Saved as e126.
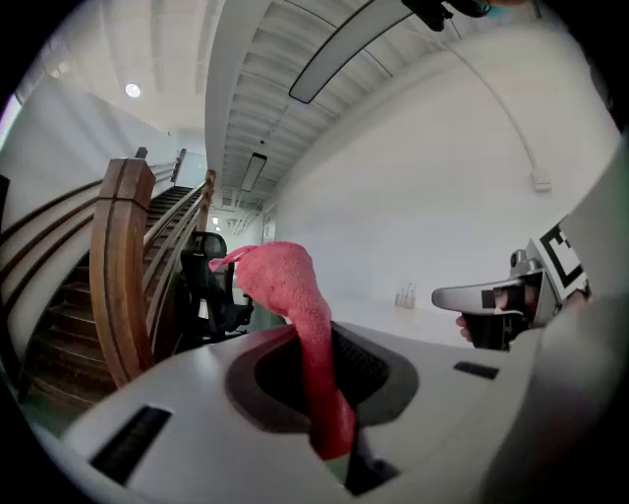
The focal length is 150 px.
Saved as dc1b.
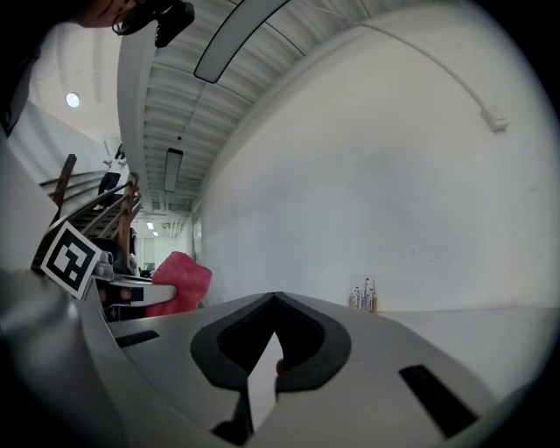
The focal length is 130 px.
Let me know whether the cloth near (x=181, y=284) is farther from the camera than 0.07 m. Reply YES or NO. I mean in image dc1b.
YES

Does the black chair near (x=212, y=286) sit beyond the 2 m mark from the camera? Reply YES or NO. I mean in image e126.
NO

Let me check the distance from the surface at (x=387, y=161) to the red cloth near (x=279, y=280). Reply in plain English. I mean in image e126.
It's about 1.120 m.

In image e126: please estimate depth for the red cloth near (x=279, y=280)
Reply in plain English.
0.101 m, roughly.

